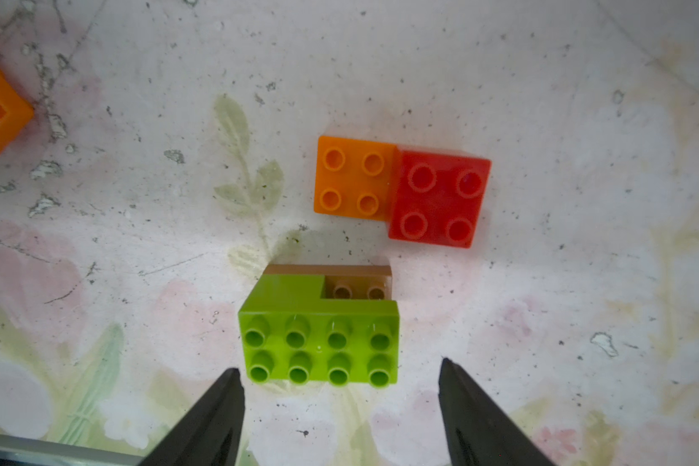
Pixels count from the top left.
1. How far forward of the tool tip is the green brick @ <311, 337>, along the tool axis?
1.8cm
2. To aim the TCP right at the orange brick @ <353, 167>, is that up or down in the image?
up
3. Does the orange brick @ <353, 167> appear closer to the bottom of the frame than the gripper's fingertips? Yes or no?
no
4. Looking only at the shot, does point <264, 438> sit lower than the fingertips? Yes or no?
yes
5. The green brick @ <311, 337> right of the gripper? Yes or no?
no
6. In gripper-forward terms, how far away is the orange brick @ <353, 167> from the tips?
5.4cm
